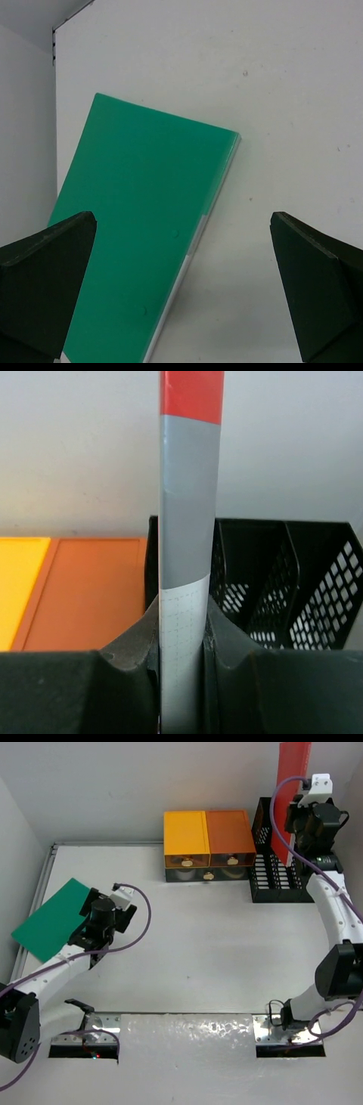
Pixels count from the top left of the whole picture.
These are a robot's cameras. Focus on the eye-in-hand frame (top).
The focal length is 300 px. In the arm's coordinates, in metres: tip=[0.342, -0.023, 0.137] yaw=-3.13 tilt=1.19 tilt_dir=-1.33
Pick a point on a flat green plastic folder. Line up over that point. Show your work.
Flat green plastic folder: at (138, 234)
Spot straight below the gripper: (264, 235)
Error right in the picture ≈ -0.132 m
Error up in the picture ≈ 0.007 m
Picture right, in the arm's axes = (cos(yaw), sin(yaw)) = (cos(-3.13), sin(-3.13)) = (-1.000, -0.012)
Picture up, in the arm's axes = (-sin(yaw), cos(yaw)) = (0.012, -1.000)
Move = error right * picture right + error up * picture up = -0.132 * (-1.000, -0.012) + 0.007 * (0.012, -1.000) = (0.132, -0.005) m
Goal = tip + move = (0.342, -0.023) + (0.132, -0.005) = (0.474, -0.028) m
Length of the move = sqrt(0.132^2 + (-0.005)^2) = 0.132 m
Lined up to begin with (within 0.02 m)? 0.132 >= 0.02, so no
